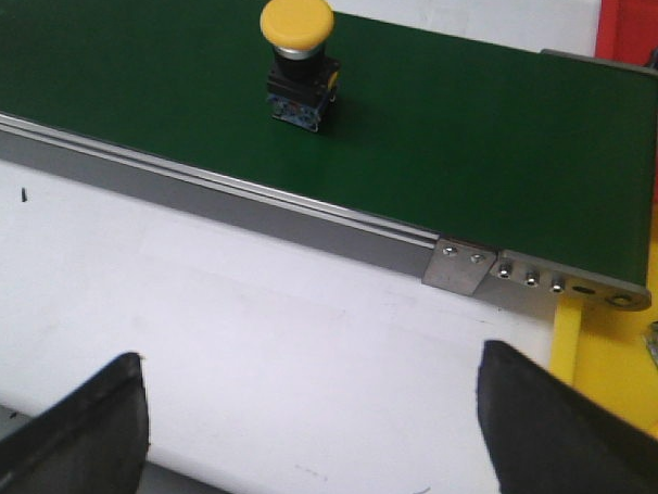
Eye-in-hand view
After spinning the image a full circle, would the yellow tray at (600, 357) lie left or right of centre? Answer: right
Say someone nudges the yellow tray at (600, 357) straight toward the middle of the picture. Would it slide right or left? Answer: left
